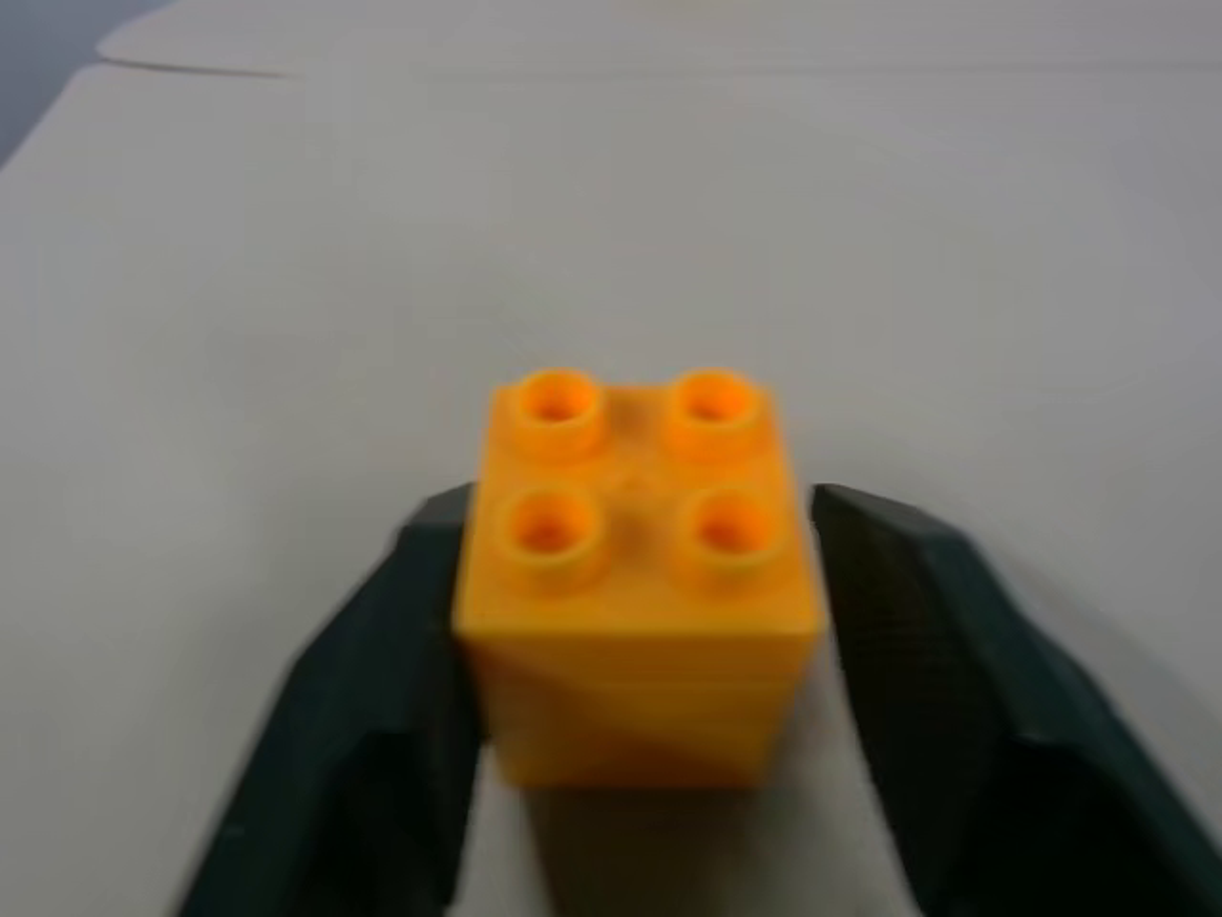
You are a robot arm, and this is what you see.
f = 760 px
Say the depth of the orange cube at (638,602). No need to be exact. 3 in or so.
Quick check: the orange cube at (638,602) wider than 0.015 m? yes
